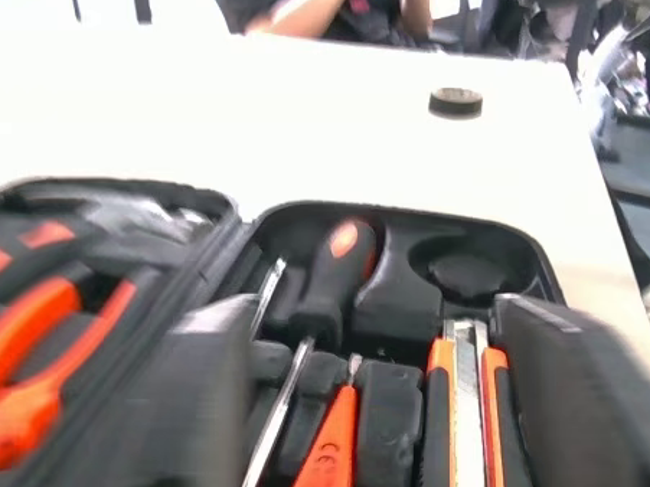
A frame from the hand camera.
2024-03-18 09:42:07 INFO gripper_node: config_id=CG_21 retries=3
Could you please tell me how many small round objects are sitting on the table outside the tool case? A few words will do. One round object
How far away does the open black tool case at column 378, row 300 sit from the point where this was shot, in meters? 0.230 meters
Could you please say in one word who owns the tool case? Unknown
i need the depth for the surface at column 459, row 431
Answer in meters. 0.179 meters
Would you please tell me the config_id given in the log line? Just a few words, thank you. CG_21
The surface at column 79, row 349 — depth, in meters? 0.198 meters
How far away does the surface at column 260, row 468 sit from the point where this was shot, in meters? 0.163 meters
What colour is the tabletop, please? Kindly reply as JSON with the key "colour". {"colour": "white"}
